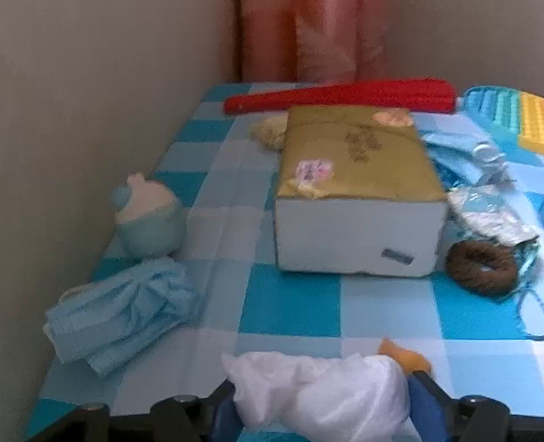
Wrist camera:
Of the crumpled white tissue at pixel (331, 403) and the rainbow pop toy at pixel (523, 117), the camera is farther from the rainbow pop toy.
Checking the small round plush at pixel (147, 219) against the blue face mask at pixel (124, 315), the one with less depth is the blue face mask.
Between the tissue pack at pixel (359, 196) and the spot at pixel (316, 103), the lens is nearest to the tissue pack at pixel (359, 196).
